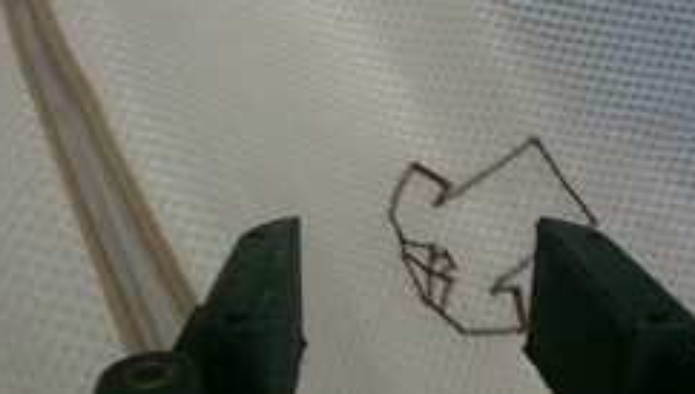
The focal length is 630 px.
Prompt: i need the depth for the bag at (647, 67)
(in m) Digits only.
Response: 0.203

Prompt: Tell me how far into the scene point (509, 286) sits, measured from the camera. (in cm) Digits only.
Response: 19.2

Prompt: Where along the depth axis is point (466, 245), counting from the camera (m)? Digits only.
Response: 0.195

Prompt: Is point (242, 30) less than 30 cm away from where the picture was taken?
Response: yep

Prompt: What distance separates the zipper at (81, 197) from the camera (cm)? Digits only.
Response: 17.9

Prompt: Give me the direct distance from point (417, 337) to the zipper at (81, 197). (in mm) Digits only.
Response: 105

